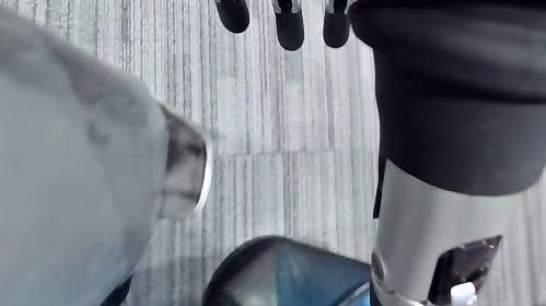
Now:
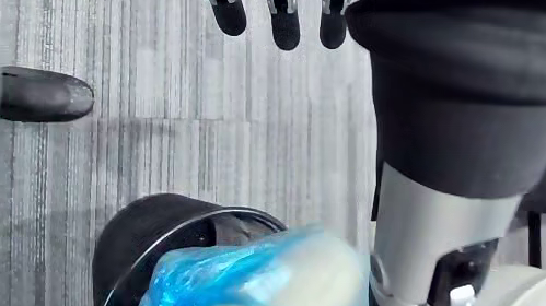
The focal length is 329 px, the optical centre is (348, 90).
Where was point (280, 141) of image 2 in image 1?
[366, 171]
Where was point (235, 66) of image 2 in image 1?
[316, 89]
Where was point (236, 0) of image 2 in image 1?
on the gripper
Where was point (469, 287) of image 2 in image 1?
on the gripper
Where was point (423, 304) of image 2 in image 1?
on the gripper
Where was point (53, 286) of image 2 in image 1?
out of view
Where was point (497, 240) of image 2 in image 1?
on the gripper
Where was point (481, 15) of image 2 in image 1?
on the gripper
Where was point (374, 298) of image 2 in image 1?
on the gripper
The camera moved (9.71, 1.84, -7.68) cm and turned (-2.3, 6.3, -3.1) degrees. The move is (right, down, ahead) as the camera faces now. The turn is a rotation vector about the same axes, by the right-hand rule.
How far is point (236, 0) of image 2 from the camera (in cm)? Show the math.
In image 1: it moves with the camera, so can't triangulate
Depth: about 16.0 cm
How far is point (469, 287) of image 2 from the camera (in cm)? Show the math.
In image 1: it moves with the camera, so can't triangulate
Depth: about 8.5 cm
